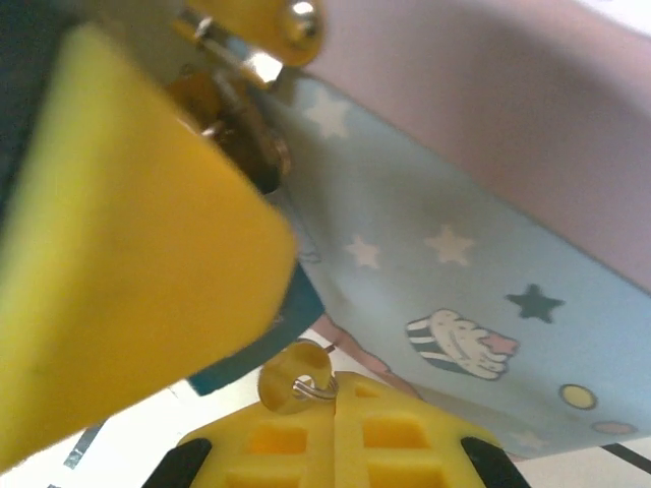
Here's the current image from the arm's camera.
farther target (the point at (307, 318), the point at (41, 197))	point at (307, 318)
the point at (275, 236) camera distance (m)	0.052
camera range to the point at (381, 455) (m)	0.059
farther of the point at (626, 462) and the point at (381, 410)	point at (626, 462)
estimated depth of the point at (262, 416) (m)	0.072
Distance (the point at (307, 318), the point at (275, 236)) (m)	0.019
